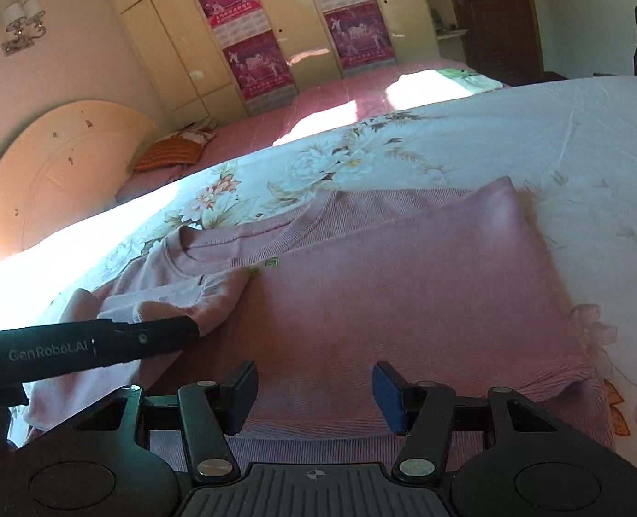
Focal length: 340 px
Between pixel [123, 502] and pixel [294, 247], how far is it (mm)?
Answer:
about 270 mm
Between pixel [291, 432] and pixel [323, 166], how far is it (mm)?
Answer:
about 317 mm
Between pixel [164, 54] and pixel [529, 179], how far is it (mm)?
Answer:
about 2609 mm
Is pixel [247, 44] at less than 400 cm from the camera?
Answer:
yes
